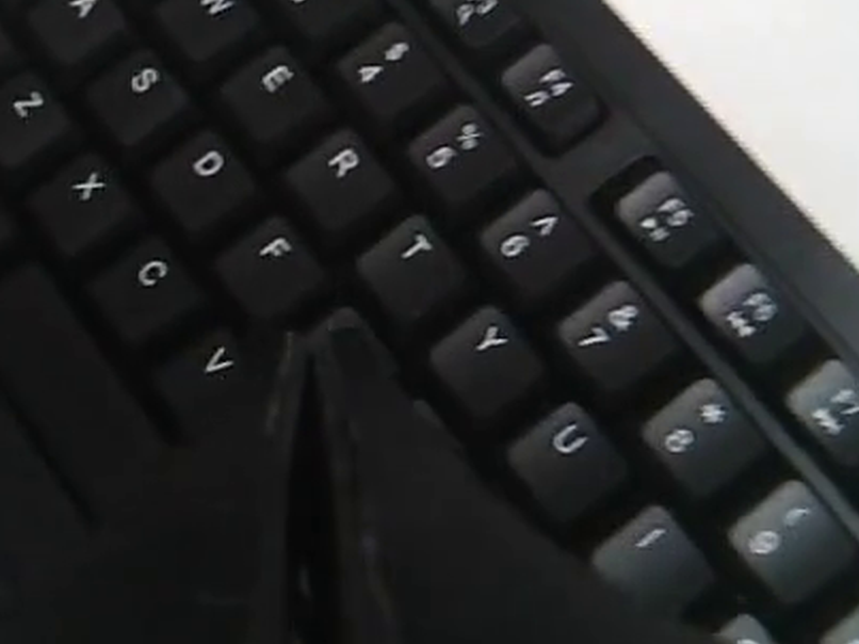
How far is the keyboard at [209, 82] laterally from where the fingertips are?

For the keyboard at [209, 82]: 1.5 centimetres left.

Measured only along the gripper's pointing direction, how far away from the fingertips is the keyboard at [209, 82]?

The keyboard at [209, 82] is 7.8 centimetres ahead.

